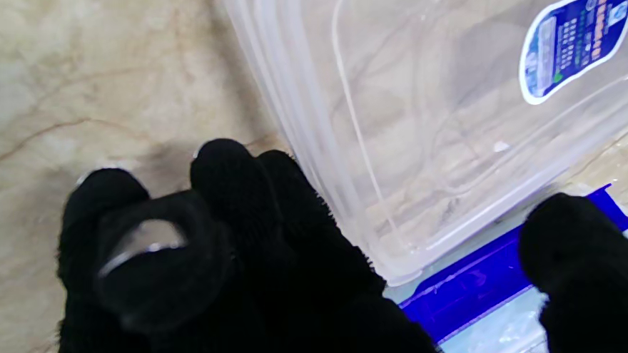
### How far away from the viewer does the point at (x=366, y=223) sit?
I'd say 19.0 cm.

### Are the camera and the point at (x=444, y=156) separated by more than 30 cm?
No.

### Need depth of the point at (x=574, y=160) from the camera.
The point at (x=574, y=160) sits about 24.9 cm away.

